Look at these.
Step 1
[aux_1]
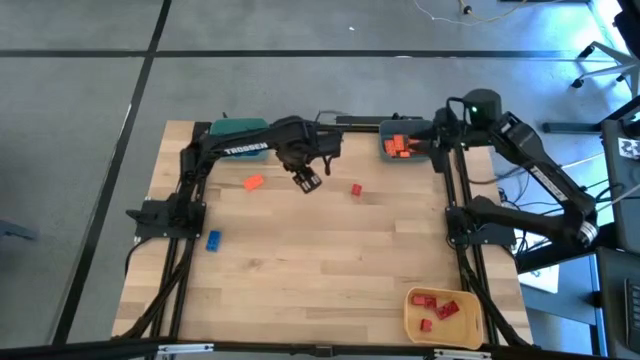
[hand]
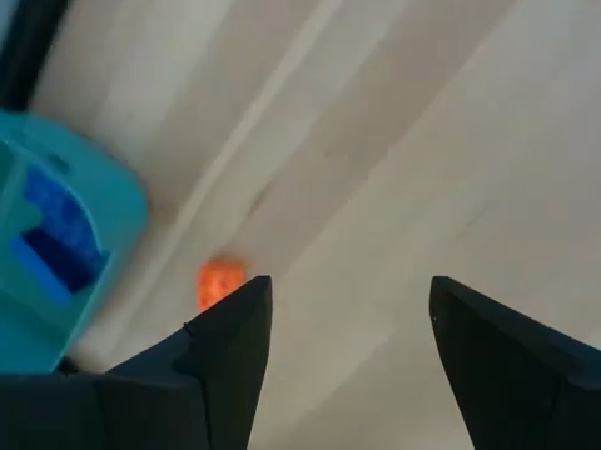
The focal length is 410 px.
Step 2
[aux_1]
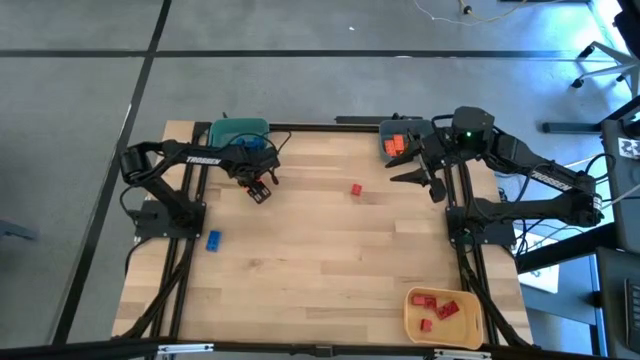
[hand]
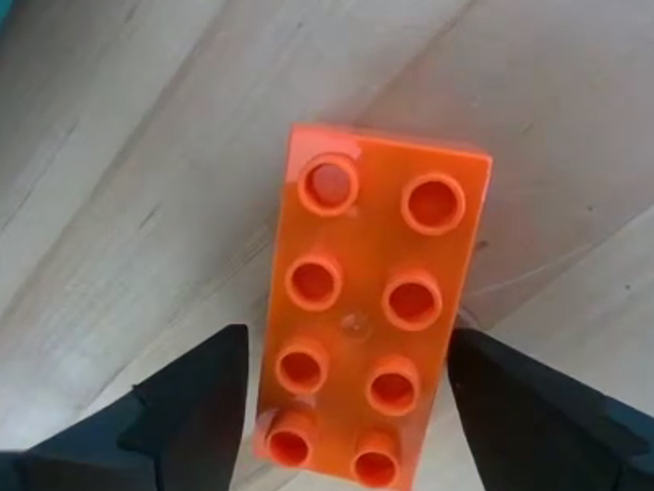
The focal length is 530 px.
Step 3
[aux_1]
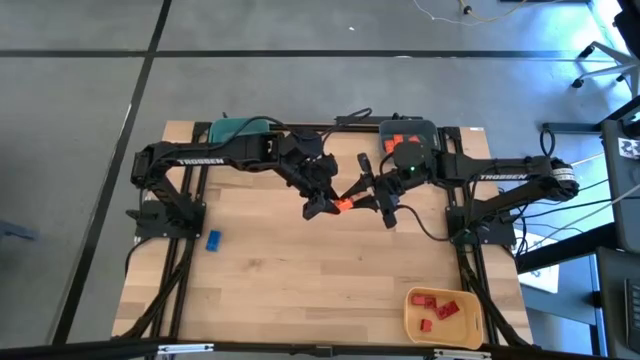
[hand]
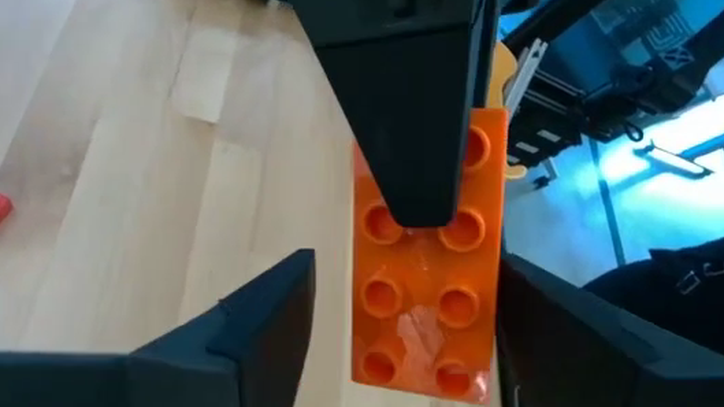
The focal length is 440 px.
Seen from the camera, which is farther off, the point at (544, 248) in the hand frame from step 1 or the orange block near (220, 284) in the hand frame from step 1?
The orange block near (220, 284) in the hand frame from step 1.

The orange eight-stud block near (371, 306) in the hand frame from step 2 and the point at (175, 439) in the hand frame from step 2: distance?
Approximately 0.036 meters.

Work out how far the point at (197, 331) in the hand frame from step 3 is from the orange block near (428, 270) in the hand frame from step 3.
Approximately 0.049 meters.

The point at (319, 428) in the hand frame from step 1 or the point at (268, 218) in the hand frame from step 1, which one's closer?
The point at (268, 218) in the hand frame from step 1.

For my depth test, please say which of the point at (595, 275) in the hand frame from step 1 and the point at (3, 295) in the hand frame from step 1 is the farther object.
The point at (3, 295) in the hand frame from step 1.

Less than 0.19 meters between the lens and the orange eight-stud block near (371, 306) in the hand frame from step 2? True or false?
True.

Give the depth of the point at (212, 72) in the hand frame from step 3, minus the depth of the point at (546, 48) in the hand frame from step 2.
0.351 meters.

